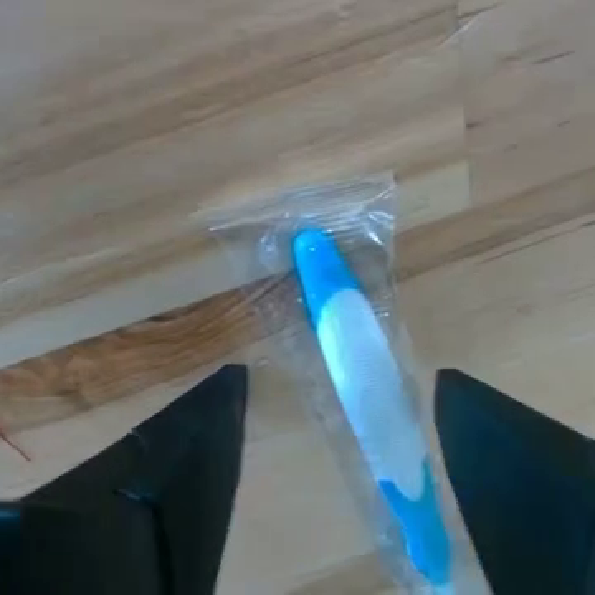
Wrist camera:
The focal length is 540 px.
What's the image-vertical offset of the blue toothbrush at pixel (354, 372) from the gripper's line in the wrist camera? Round it. It's 1 centimetre up.
Along the viewing direction, how far away is the blue toothbrush at pixel (354, 372)? Round it. The depth is 10 centimetres.
